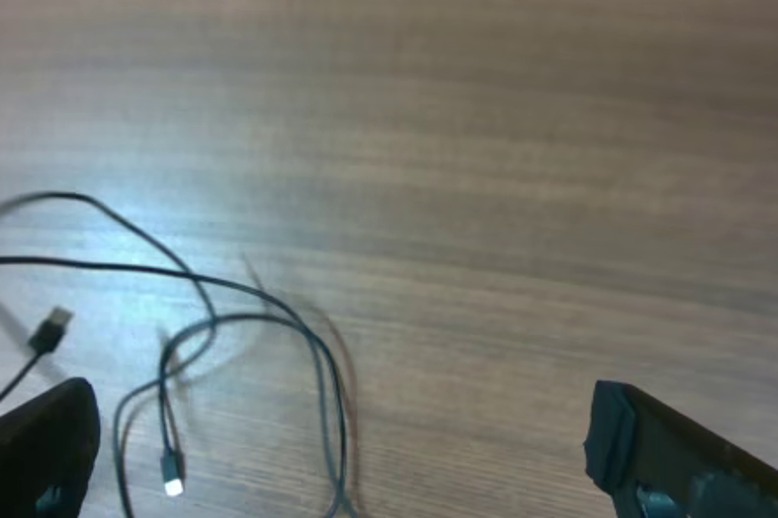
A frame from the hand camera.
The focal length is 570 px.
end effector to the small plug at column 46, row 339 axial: 254 millimeters
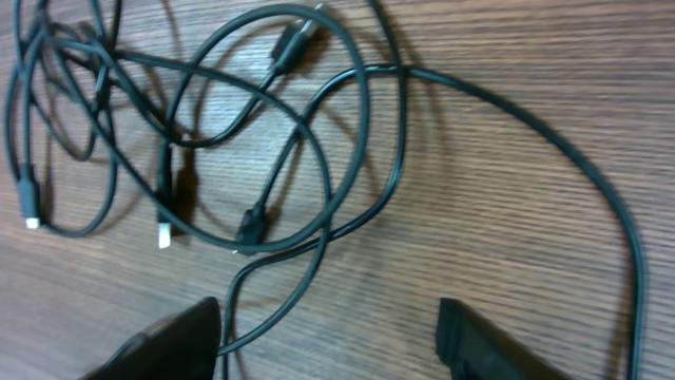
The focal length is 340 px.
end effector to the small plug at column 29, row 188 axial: 122 millimeters
